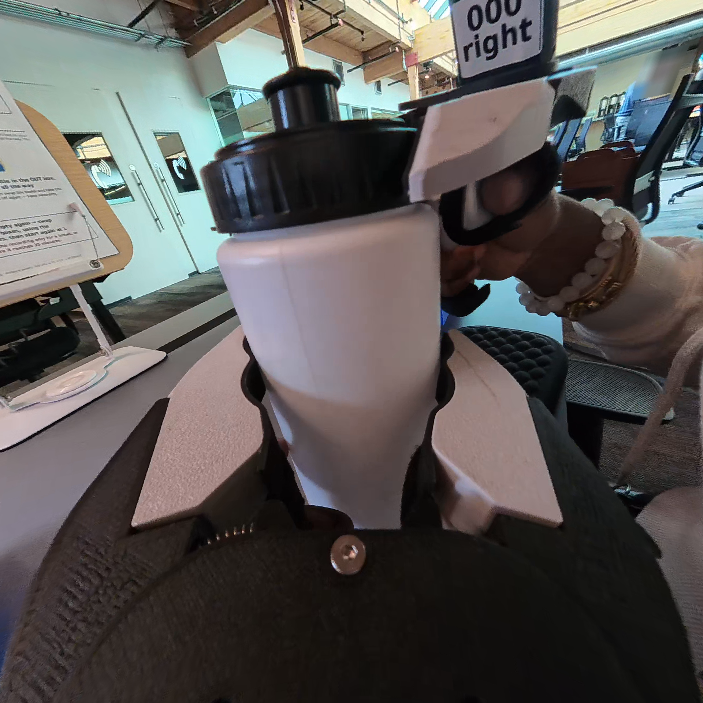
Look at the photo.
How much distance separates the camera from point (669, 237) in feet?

Around 0.7 ft.

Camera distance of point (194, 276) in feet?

Around 15.7 ft.

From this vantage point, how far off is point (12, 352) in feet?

Around 4.1 ft.

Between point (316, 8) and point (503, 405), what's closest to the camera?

Point (503, 405).

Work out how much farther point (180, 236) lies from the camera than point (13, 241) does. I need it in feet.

Around 14.0 ft.

